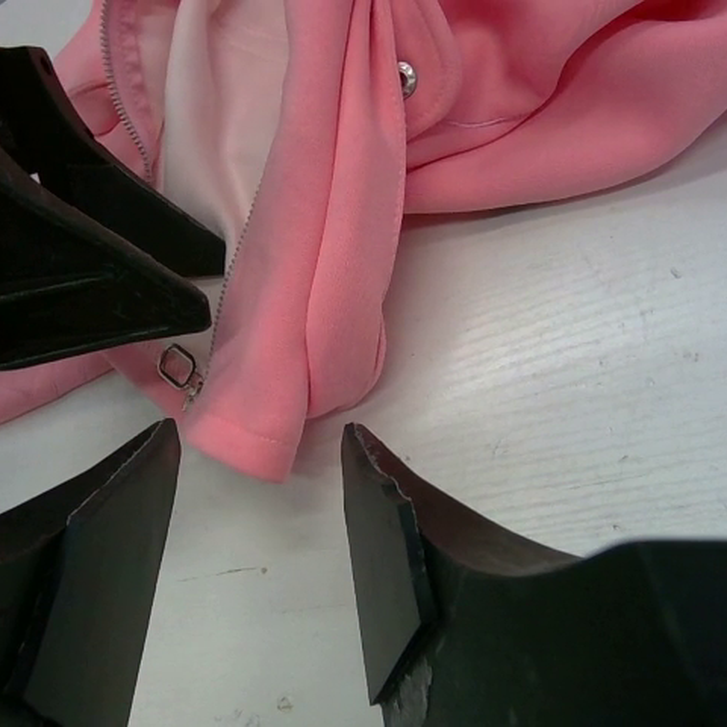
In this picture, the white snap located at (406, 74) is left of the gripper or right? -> right
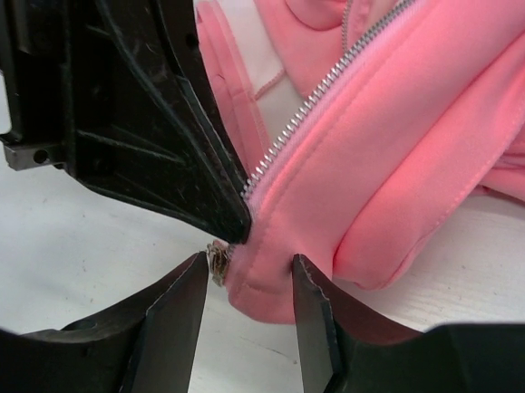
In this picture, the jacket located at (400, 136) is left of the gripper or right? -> right
